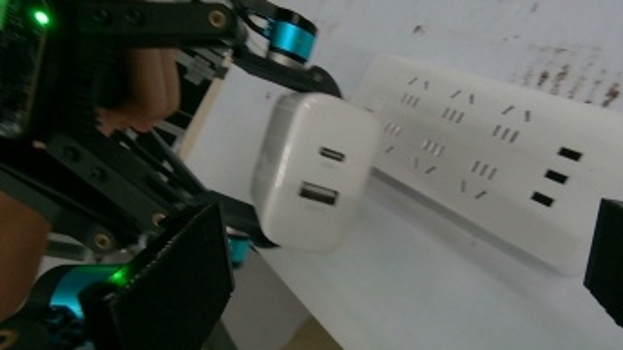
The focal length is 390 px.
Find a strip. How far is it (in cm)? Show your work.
Position in the image: (518, 153)
Opposite edges: (460, 217), (525, 90)
Apparent size = √((525 - 460)² + (217 - 90)²) = 143 px
Actual size ≈ 8.6 cm
Depth = focal length × actual size / apparent size = 390 × 8.6 / 143 = 23.5 cm
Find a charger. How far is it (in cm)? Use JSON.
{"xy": [314, 173], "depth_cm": 13.8}
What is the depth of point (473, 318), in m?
0.24
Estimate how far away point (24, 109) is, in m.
0.13
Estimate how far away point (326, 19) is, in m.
0.45
